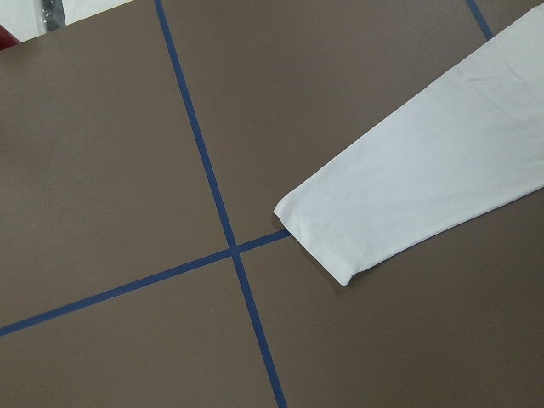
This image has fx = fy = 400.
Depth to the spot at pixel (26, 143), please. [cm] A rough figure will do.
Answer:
It's 55 cm away.
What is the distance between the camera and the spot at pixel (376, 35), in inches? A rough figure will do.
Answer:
The camera is 21 in from the spot at pixel (376, 35).
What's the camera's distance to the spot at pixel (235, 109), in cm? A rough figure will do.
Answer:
I'd say 53 cm.
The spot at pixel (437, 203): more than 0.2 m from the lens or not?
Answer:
Yes.
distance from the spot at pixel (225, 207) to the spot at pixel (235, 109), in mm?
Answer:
Approximately 135 mm.
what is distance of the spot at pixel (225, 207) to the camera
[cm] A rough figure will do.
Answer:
The spot at pixel (225, 207) sits about 50 cm away.
